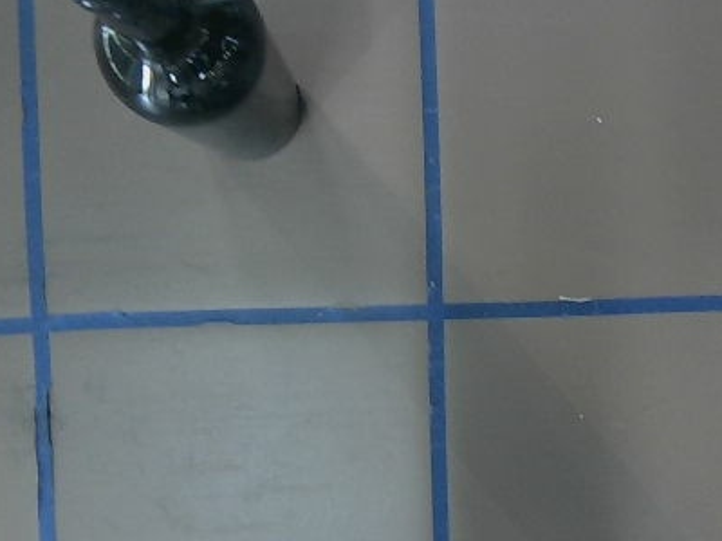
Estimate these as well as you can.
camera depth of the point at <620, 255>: 50.0 cm
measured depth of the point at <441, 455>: 50.9 cm
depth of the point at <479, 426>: 50.7 cm
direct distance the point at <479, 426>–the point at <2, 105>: 34.8 cm
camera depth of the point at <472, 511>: 50.8 cm
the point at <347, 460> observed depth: 51.2 cm
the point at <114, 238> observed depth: 51.8 cm
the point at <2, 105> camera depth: 52.0 cm
